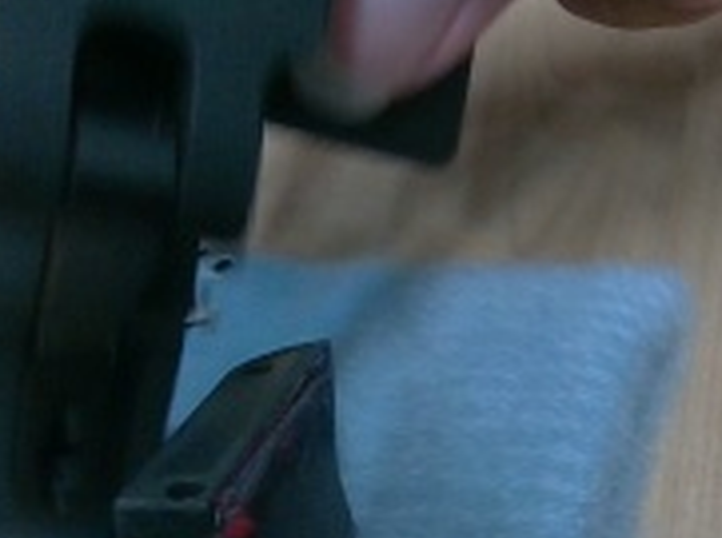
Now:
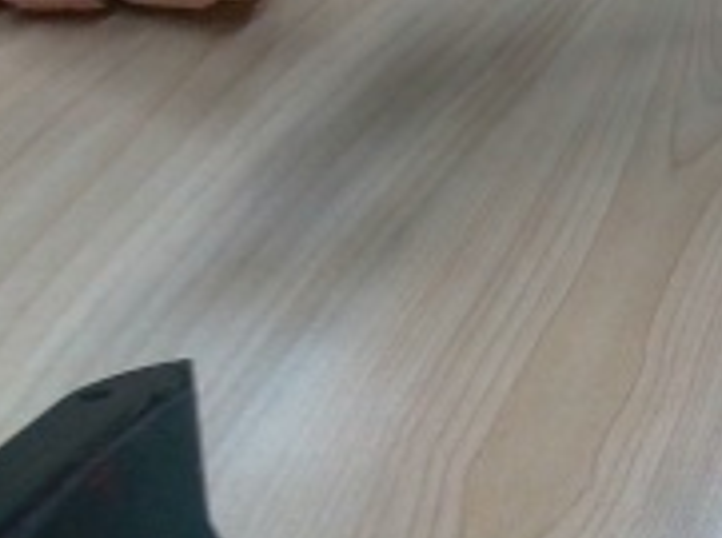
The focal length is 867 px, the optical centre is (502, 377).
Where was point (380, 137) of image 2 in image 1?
hidden
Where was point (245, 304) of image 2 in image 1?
out of view
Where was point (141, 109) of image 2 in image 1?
out of view
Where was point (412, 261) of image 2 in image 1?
out of view
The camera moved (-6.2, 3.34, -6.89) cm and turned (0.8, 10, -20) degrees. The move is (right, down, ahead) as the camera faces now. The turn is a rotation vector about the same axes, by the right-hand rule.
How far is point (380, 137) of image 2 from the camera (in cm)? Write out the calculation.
Match in image 1: hidden, so can't triangulate
Estimated depth ≈ 21.3 cm
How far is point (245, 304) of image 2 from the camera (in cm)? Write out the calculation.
Match in image 1: out of view, so can't triangulate
Estimated depth ≈ 17.9 cm
